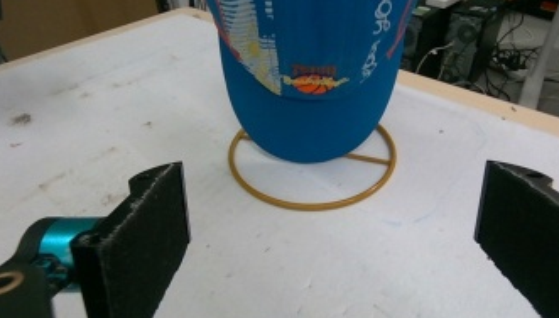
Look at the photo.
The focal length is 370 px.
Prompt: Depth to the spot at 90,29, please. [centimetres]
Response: 182.4 centimetres.

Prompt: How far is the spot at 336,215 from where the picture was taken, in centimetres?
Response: 28.5 centimetres, roughly.

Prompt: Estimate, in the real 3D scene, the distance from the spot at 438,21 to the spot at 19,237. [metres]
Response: Approximately 1.592 metres.

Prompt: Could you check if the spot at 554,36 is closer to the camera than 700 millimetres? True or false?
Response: false

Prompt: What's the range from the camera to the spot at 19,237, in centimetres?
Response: I'd estimate 29.1 centimetres.

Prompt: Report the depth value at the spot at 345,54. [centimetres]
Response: It's about 23.1 centimetres away.

